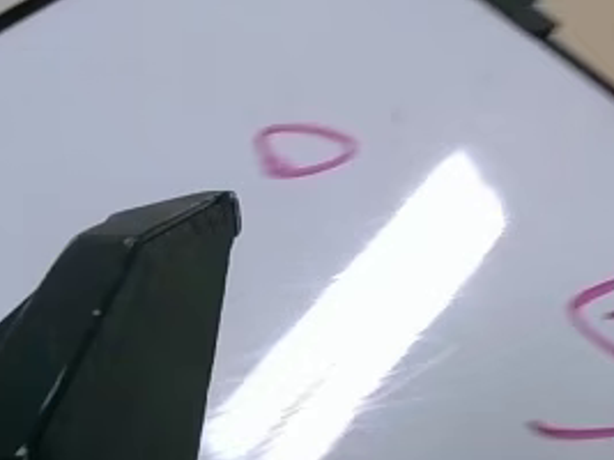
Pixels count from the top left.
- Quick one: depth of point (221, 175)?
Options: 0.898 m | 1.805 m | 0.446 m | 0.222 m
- 0.222 m
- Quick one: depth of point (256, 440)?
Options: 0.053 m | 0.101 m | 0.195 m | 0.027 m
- 0.195 m
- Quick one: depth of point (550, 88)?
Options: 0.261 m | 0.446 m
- 0.261 m
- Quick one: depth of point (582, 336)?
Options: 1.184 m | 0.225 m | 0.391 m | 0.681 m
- 0.225 m
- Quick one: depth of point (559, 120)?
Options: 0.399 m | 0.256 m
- 0.256 m
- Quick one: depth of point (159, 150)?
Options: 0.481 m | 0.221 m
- 0.221 m
